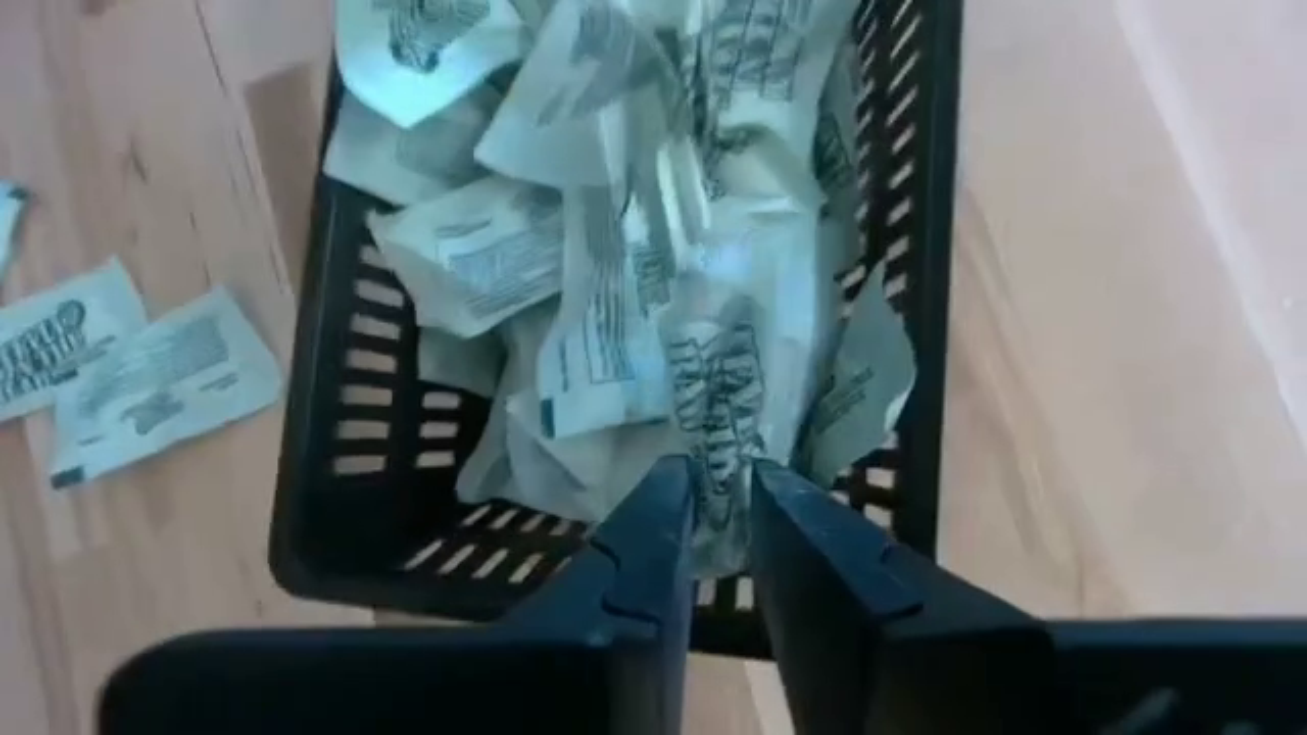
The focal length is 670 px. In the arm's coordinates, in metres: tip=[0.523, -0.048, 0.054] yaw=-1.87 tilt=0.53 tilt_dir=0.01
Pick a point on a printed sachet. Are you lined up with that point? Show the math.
Printed sachet: at (719, 474)
Where the gripper would land: (726, 482)
Gap right in the picture ~ 0.000 m
Gap up in the picture ~ 0.001 m
Picture right, in the arm's axes = (cos(yaw), sin(yaw)) = (cos(-1.87), sin(-1.87)) = (-0.295, -0.956)
Picture up, in the arm's axes = (-sin(yaw), cos(yaw)) = (0.956, -0.295)
Move = gap right * picture right + gap up * picture up = 0.000 * (-0.295, -0.956) + 0.001 * (0.956, -0.295) = (0.001, 0.000) m
Goal = tip + move = (0.523, -0.048) + (0.001, 0.000) = (0.524, -0.048) m
Length of the move = sqrt(0.001**2 + 0.000**2) = 0.001 m
Lined up (within 0.02 m)? 0.001 < 0.02, so yes
